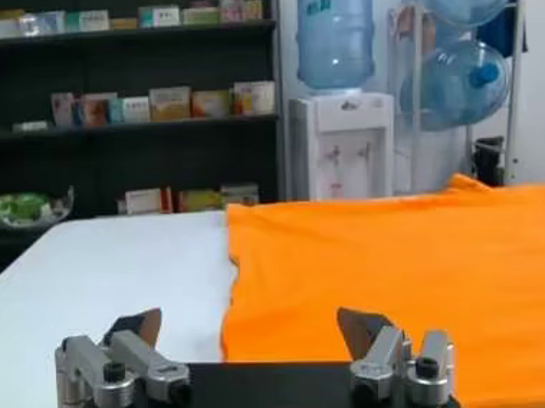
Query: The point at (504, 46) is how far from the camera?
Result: It's about 1.66 m away.
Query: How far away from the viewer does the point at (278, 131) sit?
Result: Around 1.71 m.
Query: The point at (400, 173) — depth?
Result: That's 2.01 m.
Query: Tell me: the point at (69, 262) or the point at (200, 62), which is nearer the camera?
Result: Going with the point at (69, 262).
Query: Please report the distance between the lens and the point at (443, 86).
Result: Around 1.62 m.
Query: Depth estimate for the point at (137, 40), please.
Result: Looks like 1.76 m.
